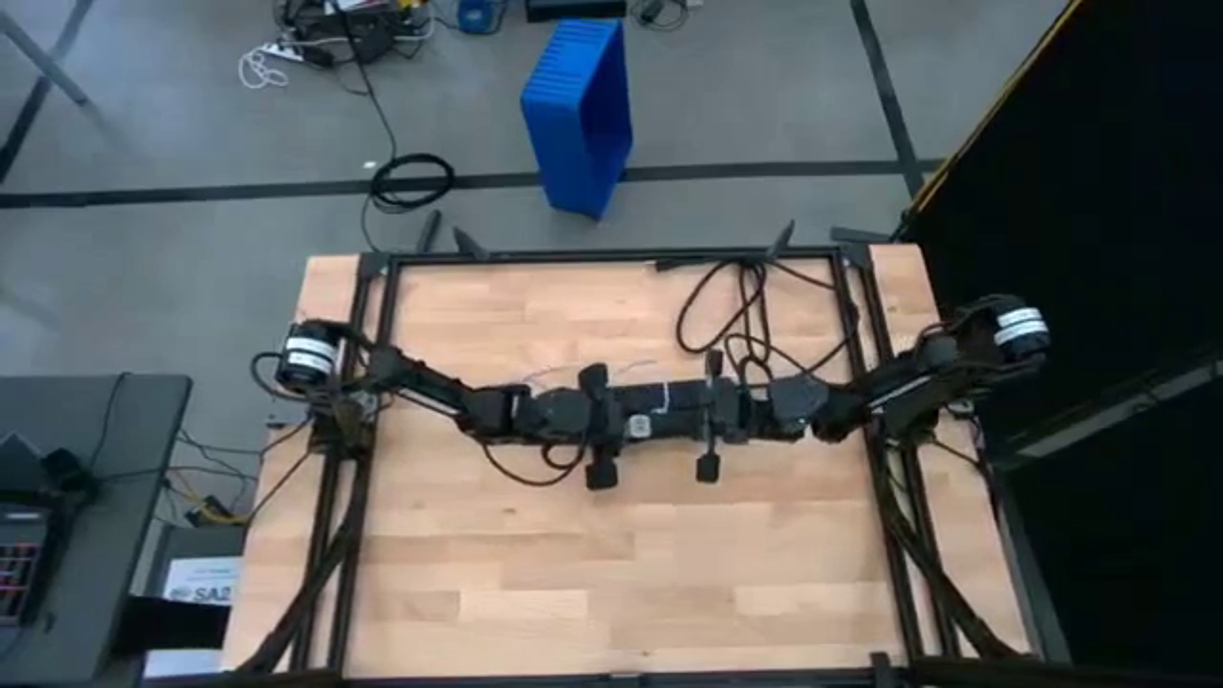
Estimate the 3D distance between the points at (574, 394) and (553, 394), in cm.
3.0
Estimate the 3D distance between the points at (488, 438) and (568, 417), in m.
0.120
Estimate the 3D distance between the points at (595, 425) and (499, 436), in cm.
13.5
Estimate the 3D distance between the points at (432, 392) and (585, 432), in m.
0.230
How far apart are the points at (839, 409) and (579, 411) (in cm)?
34.7
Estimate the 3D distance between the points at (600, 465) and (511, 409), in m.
0.156
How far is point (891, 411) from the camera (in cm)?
92.1
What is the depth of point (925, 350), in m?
0.721
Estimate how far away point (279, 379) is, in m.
0.680
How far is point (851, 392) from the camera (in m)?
0.806
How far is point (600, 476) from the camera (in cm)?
88.3
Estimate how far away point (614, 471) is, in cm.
88.6
